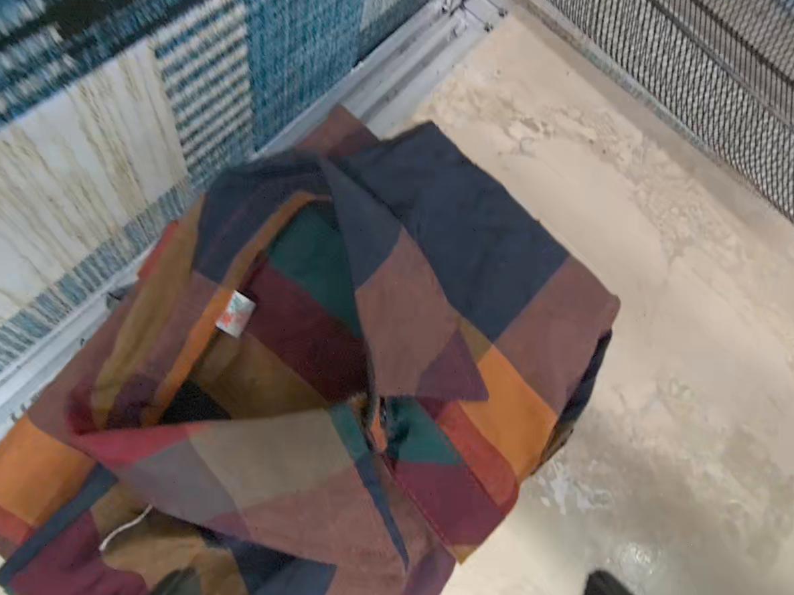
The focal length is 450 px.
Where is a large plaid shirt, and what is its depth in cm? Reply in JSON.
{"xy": [327, 447], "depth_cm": 17.1}
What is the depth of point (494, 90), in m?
0.415
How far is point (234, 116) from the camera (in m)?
0.342
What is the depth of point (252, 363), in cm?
22.8
